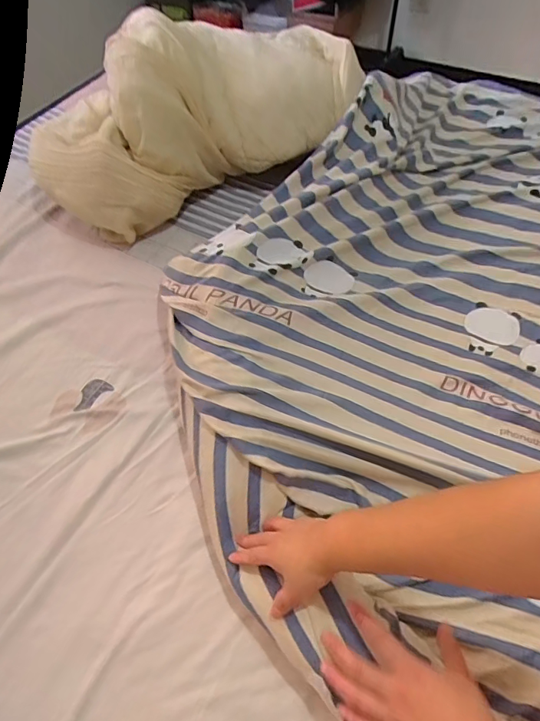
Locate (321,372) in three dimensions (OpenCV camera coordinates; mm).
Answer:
(78, 18, 682)

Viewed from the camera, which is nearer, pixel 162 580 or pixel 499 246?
pixel 162 580

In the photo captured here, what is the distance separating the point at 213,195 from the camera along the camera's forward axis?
1047mm

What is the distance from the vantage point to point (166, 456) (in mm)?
692

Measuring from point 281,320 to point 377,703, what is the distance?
0.484 m

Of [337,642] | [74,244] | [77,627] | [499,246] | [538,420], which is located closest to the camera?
[337,642]

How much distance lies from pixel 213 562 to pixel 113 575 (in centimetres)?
13.7

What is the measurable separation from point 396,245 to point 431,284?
108 mm

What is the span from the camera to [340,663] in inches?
17.46

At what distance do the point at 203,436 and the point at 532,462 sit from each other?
0.460 metres

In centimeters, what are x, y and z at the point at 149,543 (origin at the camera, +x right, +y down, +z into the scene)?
(-16.8, 25.6, 62.4)

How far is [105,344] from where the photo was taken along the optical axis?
32.15 inches

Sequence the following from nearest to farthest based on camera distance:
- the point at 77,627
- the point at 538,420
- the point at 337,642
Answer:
the point at 337,642, the point at 77,627, the point at 538,420

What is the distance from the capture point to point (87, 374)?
783 millimetres

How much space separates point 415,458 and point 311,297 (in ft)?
1.021

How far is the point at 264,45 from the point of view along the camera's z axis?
1029 mm

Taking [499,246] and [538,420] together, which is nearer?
[538,420]

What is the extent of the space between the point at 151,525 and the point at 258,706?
0.257m

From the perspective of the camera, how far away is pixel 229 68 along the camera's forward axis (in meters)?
0.972

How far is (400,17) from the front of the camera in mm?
1884

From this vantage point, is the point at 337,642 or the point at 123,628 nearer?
the point at 337,642

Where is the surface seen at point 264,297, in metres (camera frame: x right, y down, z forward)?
(-0.009, -0.101, 0.711)

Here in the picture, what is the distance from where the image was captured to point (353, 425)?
2.071ft
